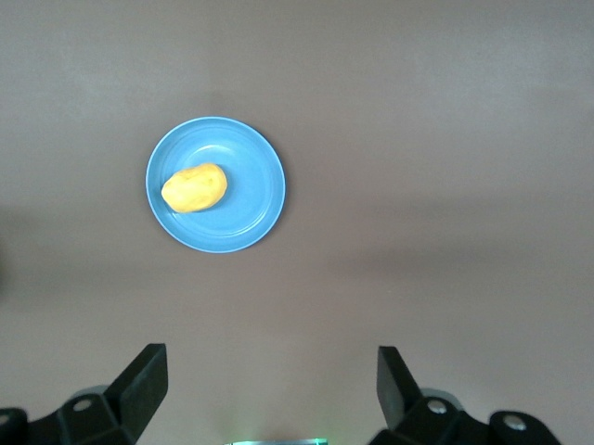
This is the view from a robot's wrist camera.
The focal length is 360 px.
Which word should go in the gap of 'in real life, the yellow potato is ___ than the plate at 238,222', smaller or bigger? smaller
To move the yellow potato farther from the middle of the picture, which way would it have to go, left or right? left
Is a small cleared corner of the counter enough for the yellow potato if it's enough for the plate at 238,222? yes
